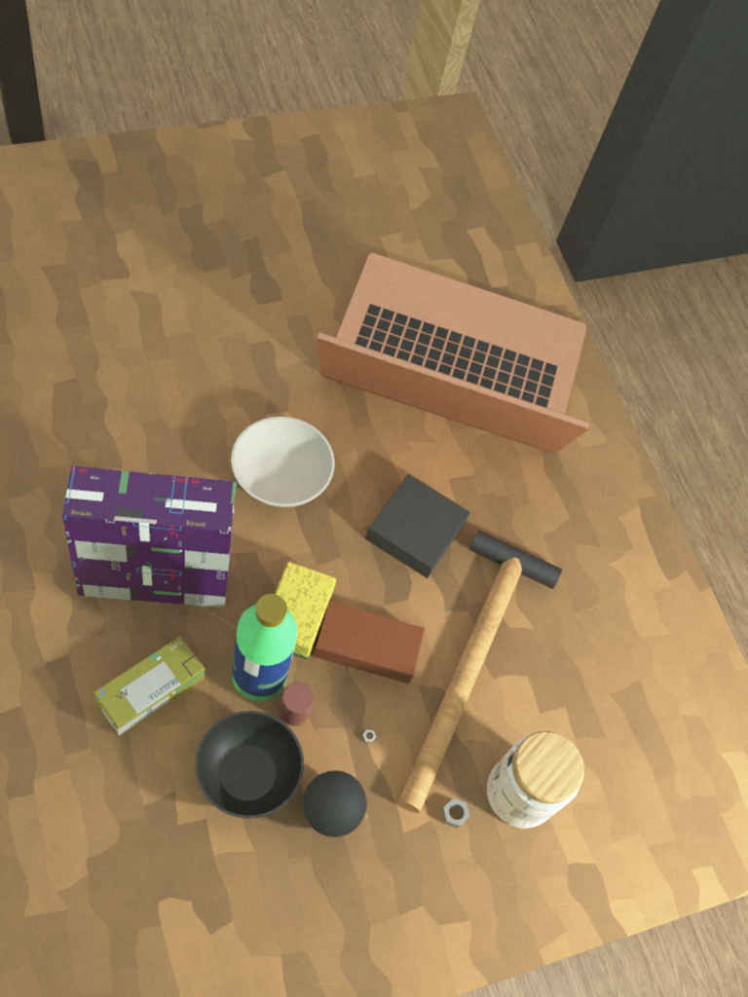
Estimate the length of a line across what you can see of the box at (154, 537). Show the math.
True span ≈ 16.4 cm
Edges: (64, 529), (230, 544)
Span in the image = √((230 - 64)² + (544 - 529)²) = 167 px
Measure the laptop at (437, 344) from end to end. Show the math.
True span ≈ 31.7 cm
Edges: (344, 313), (572, 389)
Span in the image = √((572 - 344)² + (389 - 313)²) = 240 px
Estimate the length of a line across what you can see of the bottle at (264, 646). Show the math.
True span ≈ 5.8 cm
Edges: (235, 641), (293, 652)
Span in the image = √((293 - 235)² + (652 - 641)²) = 59 px
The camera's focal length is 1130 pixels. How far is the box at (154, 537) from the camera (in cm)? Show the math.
Depth = focal length · true span / span in the image = 1130 · 16.4 / 167 = 111.0 cm
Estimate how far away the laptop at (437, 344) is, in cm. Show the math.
Depth = focal length · true span / span in the image = 1130 · 31.7 / 240 = 149.3 cm
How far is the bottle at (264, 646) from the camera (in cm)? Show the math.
Depth = focal length · true span / span in the image = 1130 · 5.8 / 59 = 111.1 cm
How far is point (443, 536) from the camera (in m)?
1.338
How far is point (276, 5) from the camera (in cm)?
279.5
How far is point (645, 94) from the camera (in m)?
2.107
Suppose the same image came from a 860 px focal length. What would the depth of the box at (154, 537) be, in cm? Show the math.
Depth = focal length · true span / span in the image = 860 · 16.4 / 167 = 84.5 cm
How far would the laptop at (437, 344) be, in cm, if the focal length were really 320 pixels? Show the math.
Depth = focal length · true span / span in the image = 320 · 31.7 / 240 = 42.3 cm
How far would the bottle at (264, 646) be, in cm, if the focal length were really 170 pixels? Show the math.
Depth = focal length · true span / span in the image = 170 · 5.8 / 59 = 16.7 cm
